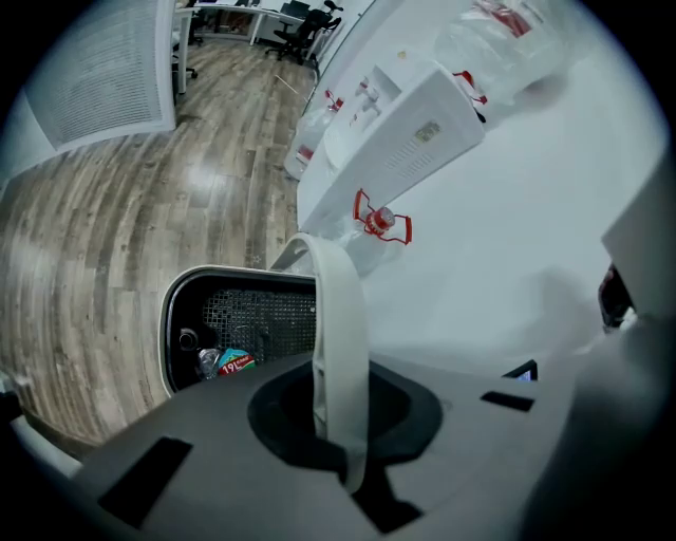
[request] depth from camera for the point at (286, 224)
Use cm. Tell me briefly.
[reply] Around 82.8 centimetres.
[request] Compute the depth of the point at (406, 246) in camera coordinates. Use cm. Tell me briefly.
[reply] It's about 58.9 centimetres away.
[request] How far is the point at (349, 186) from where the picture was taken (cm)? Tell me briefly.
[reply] About 52.9 centimetres from the camera.
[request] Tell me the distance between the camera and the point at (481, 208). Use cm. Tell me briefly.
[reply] I'd estimate 35.0 centimetres.
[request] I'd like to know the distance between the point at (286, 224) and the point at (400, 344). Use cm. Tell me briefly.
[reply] Roughly 79.8 centimetres.
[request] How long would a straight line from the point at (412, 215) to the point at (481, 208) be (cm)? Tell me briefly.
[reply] 24.6 centimetres or so.
